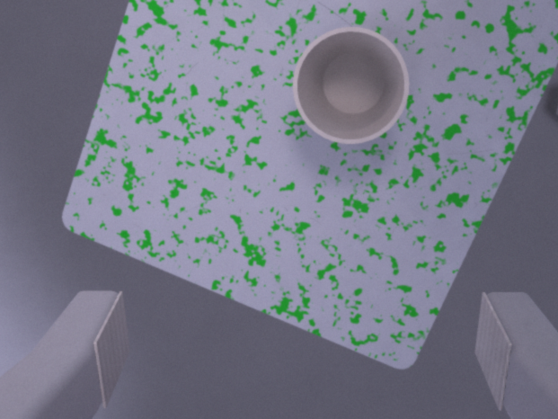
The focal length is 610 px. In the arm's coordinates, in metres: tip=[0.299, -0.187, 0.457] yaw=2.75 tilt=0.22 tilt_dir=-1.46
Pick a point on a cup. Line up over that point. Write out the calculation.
Cup: at (350, 84)
Going straight down, the gripper lands at: (351, 135)
Offset right in the image ≈ 0.000 m
Offset up in the image ≈ 0.040 m
Image right, in the arm's axes = (cos(yaw), sin(yaw)) = (cos(2.75), sin(2.75)) = (-0.924, 0.382)
Image up, in the arm's axes = (-sin(yaw), cos(yaw)) = (-0.382, -0.924)
Move = offset right × image right + offset up × image up = 0.000 × (-0.924, 0.382) + 0.040 × (-0.382, -0.924) = (-0.015, -0.037) m
Target = tip + move = (0.299, -0.187) + (-0.015, -0.037) = (0.284, -0.224) m
Length of the move = √((-0.015)² + (-0.037)²) = 0.040 m
Lined up to begin with (within 0.02 m)? 0.040 ≥ 0.02, so no
